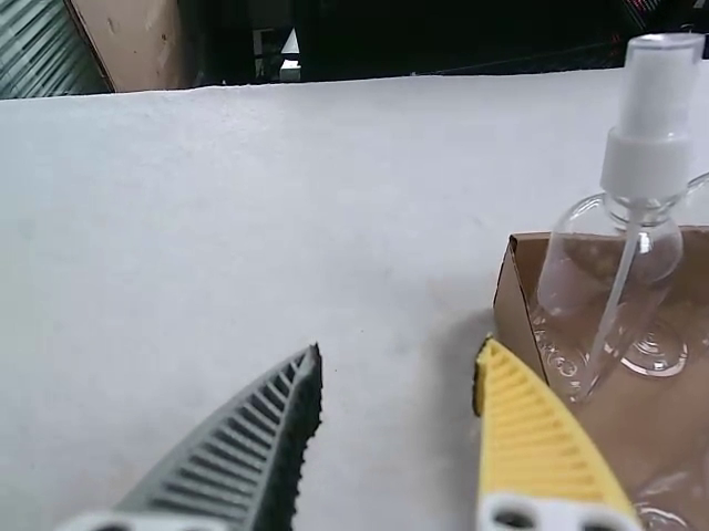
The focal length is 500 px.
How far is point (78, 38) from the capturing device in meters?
0.946

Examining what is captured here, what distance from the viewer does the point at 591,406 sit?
0.746 feet

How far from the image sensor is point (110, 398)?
236 millimetres

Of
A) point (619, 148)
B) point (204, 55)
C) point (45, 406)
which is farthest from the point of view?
point (204, 55)

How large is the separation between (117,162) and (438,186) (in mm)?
229

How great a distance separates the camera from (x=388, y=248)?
0.298 m

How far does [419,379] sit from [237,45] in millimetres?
1473

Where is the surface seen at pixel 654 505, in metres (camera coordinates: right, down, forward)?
(0.119, 0.095, 0.199)

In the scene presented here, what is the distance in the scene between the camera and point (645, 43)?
0.130m

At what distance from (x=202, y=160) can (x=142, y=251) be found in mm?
92

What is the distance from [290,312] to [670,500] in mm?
188

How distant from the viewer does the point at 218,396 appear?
0.772 feet

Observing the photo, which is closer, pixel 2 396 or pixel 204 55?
pixel 2 396

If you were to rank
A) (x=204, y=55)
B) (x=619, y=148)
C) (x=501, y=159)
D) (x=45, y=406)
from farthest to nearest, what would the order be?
(x=204, y=55)
(x=501, y=159)
(x=45, y=406)
(x=619, y=148)

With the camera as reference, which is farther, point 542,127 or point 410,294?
point 542,127

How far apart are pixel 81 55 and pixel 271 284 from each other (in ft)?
3.021

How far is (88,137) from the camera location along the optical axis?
0.384 m

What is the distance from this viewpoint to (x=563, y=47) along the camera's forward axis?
57.5 centimetres

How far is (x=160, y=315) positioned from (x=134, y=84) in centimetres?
94.7

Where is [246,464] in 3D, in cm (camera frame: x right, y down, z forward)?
(-1.9, 3.4, 8.7)

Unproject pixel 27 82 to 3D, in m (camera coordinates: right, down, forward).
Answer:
(-0.560, -0.316, 0.853)

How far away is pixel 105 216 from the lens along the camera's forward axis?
1.060 feet
